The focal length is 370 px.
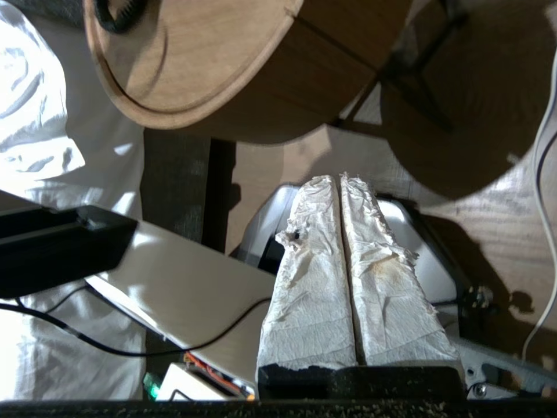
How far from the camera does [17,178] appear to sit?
2.468 ft

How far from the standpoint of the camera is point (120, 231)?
31.1 centimetres

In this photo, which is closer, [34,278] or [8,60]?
[34,278]

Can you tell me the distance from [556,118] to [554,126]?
0.59 inches

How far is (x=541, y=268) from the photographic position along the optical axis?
26.94 inches

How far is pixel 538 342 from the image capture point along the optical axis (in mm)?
695

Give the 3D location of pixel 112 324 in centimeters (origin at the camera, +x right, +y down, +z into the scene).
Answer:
(-38.3, 27.0, 89.5)

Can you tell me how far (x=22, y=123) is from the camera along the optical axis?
721 millimetres

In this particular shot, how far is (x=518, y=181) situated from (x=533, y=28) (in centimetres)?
29.2

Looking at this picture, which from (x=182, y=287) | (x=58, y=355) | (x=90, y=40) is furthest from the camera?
(x=58, y=355)

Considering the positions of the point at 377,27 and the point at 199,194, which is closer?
the point at 377,27

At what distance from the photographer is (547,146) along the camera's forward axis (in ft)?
2.179

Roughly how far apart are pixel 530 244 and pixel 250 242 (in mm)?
562

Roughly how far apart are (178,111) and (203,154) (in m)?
0.675

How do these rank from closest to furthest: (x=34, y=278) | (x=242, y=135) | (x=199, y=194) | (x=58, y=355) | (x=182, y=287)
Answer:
(x=34, y=278) → (x=182, y=287) → (x=242, y=135) → (x=58, y=355) → (x=199, y=194)

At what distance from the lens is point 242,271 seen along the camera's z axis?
36.7cm

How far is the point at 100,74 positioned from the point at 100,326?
24.24 inches

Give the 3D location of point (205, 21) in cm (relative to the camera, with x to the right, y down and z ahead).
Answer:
(-6.8, -17.6, 35.5)

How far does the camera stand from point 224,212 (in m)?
1.191

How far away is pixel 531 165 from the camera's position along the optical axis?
683mm

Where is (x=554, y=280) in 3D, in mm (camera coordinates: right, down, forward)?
(532, 138, 670)

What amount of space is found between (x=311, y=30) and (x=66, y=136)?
2.074 feet
